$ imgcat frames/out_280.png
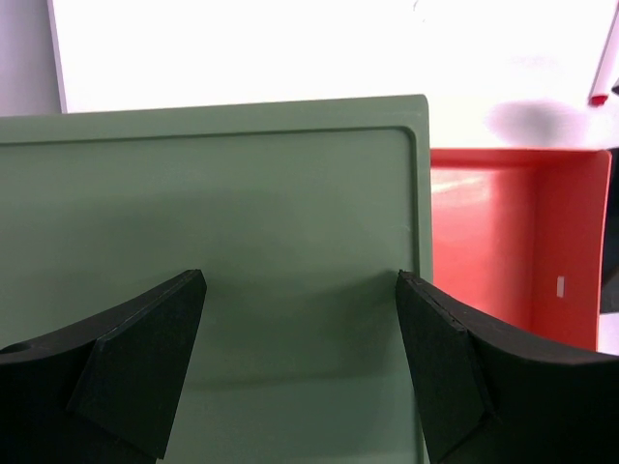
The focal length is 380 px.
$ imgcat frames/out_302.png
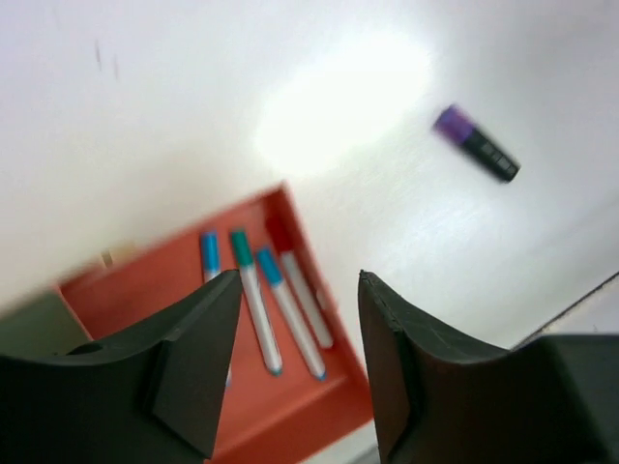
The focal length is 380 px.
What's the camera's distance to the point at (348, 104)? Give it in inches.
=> Approximately 14.5 in
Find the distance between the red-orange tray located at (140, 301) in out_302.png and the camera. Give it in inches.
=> Approximately 11.0 in
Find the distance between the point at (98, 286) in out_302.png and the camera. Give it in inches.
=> Approximately 10.7 in
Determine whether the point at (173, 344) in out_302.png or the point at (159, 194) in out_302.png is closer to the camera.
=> The point at (173, 344) in out_302.png
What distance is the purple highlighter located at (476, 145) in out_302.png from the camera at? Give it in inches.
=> Approximately 15.1 in
